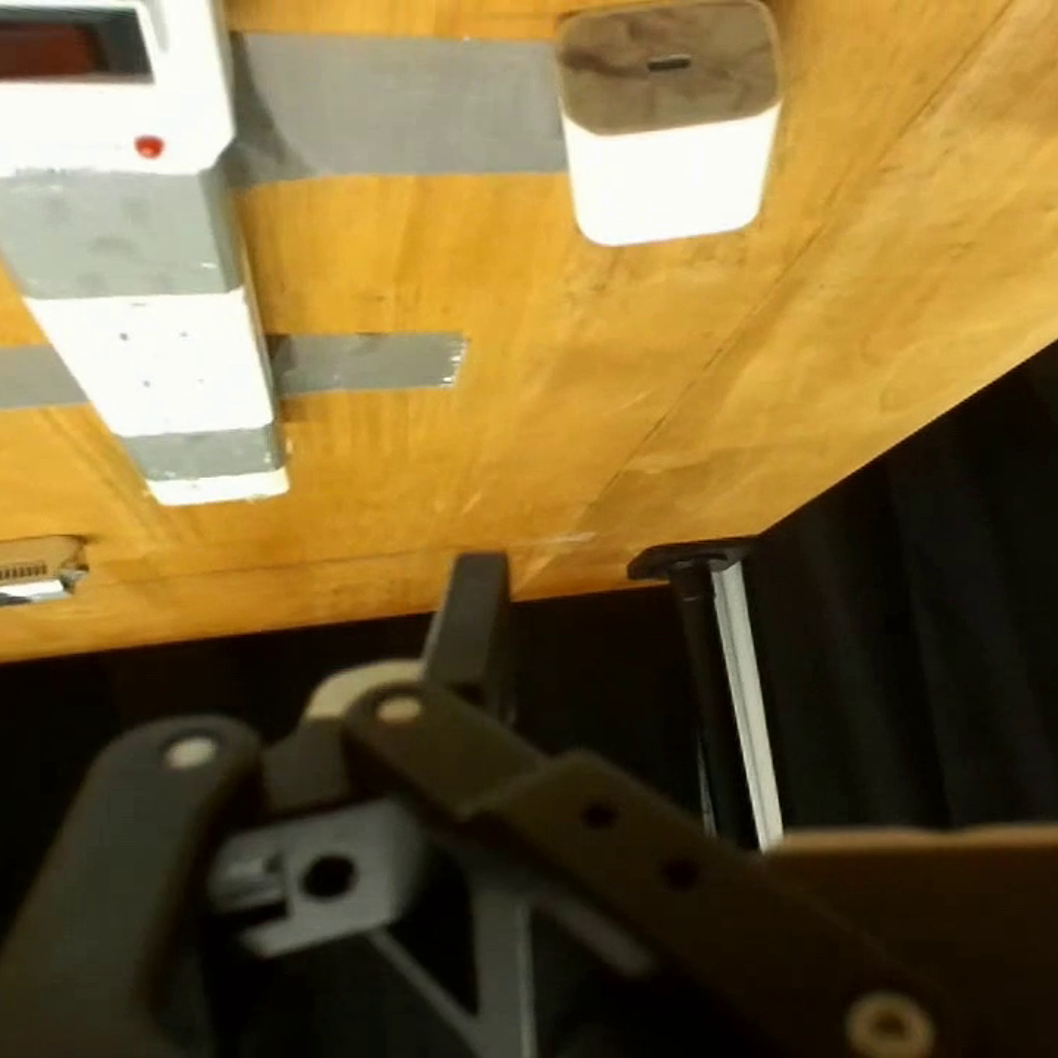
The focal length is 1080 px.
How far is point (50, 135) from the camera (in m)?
0.176
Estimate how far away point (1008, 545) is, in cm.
54.5
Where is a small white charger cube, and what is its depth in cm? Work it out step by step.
Position in the image: (667, 63)
Opposite edges: (564, 132), (779, 108)
Span in pixels = √((779 − 564)² + (132 − 108)²) = 216 px
Real span ≈ 4.1 cm
Depth = focal length × real span ÷ span in pixels = 1080 × 4.1 ÷ 216 = 20.5 cm
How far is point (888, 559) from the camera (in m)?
0.659
